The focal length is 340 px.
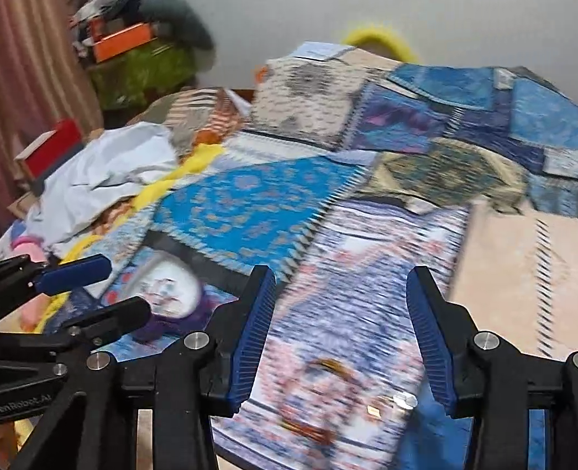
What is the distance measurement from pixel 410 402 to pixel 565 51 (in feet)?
4.940

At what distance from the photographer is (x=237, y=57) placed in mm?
1598

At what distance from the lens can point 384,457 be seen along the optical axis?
17.6 cm

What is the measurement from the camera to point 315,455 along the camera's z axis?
7.33 inches

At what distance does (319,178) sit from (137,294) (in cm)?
29.6

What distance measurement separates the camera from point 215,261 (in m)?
0.385

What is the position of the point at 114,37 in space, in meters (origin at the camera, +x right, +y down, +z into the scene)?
(-0.830, -0.842, 1.208)

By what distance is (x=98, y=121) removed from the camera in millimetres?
1625

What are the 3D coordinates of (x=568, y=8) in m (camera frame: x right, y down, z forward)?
(1.071, -0.860, 0.766)

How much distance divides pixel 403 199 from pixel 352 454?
0.985 ft

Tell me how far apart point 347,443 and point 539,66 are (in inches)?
60.18

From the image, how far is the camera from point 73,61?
1383 mm

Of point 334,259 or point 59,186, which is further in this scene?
point 59,186

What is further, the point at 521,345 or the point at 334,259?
the point at 334,259

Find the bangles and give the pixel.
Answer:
[318, 401]

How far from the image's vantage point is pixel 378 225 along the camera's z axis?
37.3 centimetres

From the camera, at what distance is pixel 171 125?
106.5 centimetres

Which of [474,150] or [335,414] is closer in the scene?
[335,414]
